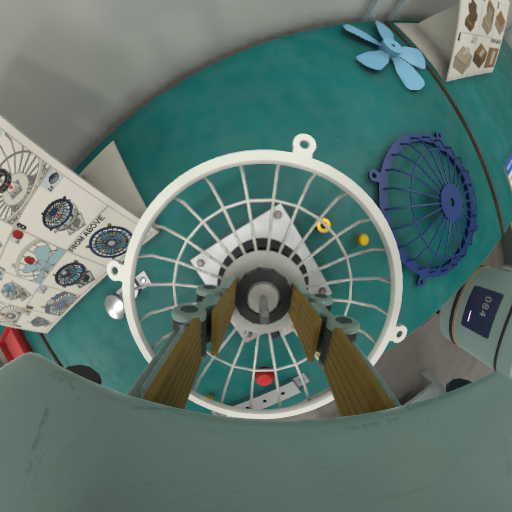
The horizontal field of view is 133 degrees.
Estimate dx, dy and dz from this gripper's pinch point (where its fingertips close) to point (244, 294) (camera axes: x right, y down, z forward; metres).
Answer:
(-0.018, -0.006, 0.015)

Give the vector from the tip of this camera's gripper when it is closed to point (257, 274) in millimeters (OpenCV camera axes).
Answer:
(-5, -26, 12)

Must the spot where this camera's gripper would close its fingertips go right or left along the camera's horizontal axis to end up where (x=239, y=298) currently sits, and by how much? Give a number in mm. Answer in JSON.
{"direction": "left", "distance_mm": 23}

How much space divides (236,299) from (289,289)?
0.052 m

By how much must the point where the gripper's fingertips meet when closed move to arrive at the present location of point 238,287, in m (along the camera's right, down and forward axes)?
(-0.023, -0.013, 0.014)

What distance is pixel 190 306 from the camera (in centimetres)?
12.6

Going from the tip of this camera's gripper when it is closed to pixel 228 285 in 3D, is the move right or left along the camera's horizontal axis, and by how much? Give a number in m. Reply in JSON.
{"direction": "left", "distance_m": 0.030}

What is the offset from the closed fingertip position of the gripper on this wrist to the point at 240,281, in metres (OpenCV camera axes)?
(-0.021, -0.019, 0.013)

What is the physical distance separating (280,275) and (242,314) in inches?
2.12

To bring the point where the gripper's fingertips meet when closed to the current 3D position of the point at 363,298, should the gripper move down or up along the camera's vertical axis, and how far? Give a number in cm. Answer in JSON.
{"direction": "down", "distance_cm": 2.4}

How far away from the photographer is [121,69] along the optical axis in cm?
19.3

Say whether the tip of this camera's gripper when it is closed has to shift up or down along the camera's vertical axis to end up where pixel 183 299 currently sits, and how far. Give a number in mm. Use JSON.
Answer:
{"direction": "down", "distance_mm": 23}

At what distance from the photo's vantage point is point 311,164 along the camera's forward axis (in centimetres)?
15.9

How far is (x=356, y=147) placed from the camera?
0.288m

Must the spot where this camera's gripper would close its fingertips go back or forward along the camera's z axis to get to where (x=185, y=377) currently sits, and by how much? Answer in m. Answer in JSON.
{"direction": "back", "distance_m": 0.109}

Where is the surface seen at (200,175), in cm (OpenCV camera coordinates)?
(-4.3, -6.3, 16.2)

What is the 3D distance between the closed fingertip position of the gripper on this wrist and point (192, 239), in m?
0.164

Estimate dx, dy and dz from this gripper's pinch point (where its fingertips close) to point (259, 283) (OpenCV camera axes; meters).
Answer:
(-0.003, -0.017, 0.014)

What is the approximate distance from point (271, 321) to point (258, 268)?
0.180 feet

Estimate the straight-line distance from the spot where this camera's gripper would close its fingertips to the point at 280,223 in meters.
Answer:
0.133
